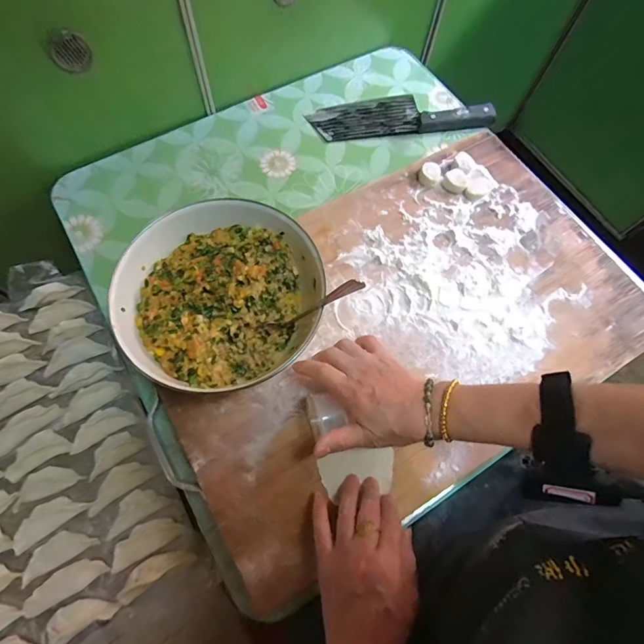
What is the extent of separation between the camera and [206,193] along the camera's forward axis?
21.07 inches

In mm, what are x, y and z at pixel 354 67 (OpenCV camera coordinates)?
(53, -417, 647)

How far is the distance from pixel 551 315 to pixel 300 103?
471 mm

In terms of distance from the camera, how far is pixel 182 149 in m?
0.56

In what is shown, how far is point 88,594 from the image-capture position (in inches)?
15.37

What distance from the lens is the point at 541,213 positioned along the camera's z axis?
1.717ft

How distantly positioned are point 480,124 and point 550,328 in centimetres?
33.2

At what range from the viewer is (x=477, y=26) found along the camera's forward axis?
3.756 ft

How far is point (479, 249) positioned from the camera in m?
0.50

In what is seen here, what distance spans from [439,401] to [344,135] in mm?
425

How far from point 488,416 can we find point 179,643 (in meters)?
0.76

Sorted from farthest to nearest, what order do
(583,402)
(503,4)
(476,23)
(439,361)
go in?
(476,23)
(503,4)
(439,361)
(583,402)

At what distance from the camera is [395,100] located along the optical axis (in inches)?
24.17

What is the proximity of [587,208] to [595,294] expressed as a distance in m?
0.76

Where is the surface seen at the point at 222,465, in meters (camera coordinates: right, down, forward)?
(-0.097, 0.140, 0.384)

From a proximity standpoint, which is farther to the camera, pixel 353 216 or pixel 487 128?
pixel 487 128

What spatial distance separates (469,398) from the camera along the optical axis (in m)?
0.33

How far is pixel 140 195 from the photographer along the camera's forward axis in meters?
0.53

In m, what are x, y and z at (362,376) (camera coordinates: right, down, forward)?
(0.038, 0.051, 0.368)

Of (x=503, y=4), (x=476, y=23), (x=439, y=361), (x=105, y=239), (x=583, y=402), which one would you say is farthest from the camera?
(x=476, y=23)

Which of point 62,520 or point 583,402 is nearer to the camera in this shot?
point 583,402

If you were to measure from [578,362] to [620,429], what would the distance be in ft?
0.65

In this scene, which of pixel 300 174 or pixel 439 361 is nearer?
pixel 439 361
